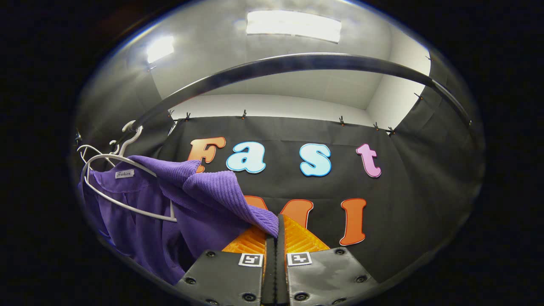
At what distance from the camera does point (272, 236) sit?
95 mm
